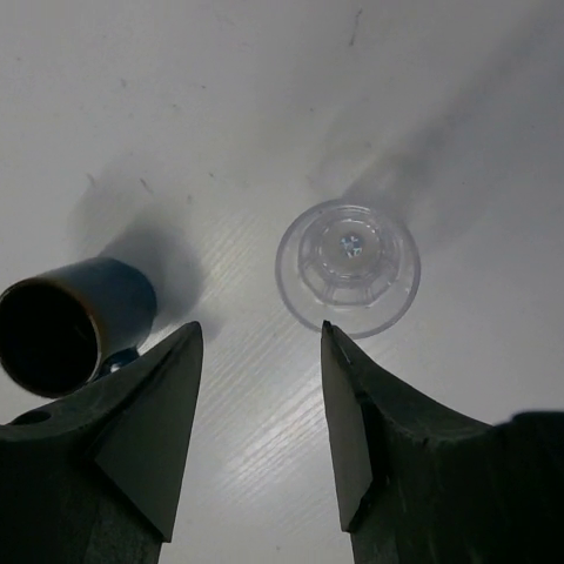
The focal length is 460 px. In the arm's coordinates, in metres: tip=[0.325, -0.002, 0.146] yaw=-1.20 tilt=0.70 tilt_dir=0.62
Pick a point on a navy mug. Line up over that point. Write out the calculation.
Navy mug: at (69, 323)
Spot straight below the gripper: (315, 265)
Error right in the image ~ -0.145 m
Error up in the image ~ -0.035 m
Image right, in the arm's axes = (cos(yaw), sin(yaw)) = (cos(-1.20), sin(-1.20)) = (0.362, -0.932)
Image up, in the arm's axes = (-sin(yaw), cos(yaw)) = (0.932, 0.362)
Move = error right * image right + error up * image up = -0.145 * (0.362, -0.932) + (-0.035) * (0.932, 0.362) = (-0.085, 0.122) m
New position = tip + move = (0.325, -0.002) + (-0.085, 0.122) = (0.240, 0.120) m
Length of the move = sqrt((-0.085)**2 + 0.122**2) = 0.149 m
Lined up already (within 0.02 m)? 0.149 >= 0.02, so no
